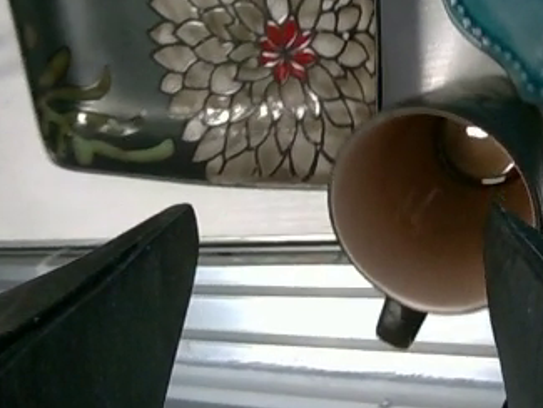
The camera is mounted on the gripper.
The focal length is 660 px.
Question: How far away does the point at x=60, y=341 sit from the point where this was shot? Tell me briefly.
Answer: Measured from the camera, the point at x=60, y=341 is 8.9 cm away.

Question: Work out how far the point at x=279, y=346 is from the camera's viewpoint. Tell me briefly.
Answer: In camera coordinates, the point at x=279, y=346 has a depth of 36.0 cm.

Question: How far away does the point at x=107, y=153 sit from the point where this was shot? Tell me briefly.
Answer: In camera coordinates, the point at x=107, y=153 has a depth of 33.9 cm.

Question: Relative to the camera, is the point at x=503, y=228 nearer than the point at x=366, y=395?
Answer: Yes.

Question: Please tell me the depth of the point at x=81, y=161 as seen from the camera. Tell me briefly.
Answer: From the viewpoint of this photo, the point at x=81, y=161 is 34.5 cm away.

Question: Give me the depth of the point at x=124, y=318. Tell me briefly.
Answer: Measured from the camera, the point at x=124, y=318 is 11.0 cm away.

